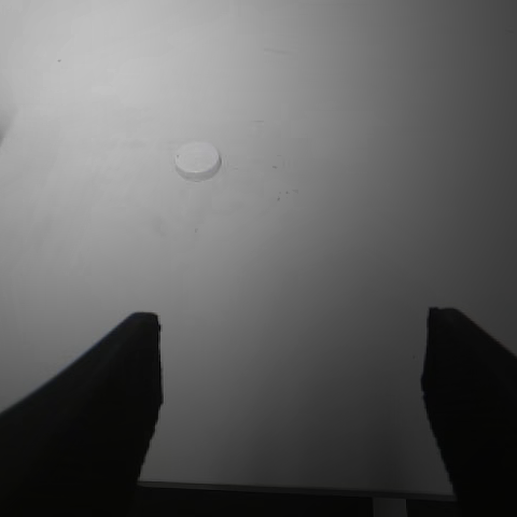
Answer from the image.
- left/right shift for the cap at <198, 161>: left: 0.080 metres
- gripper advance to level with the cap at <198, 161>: 0.362 metres
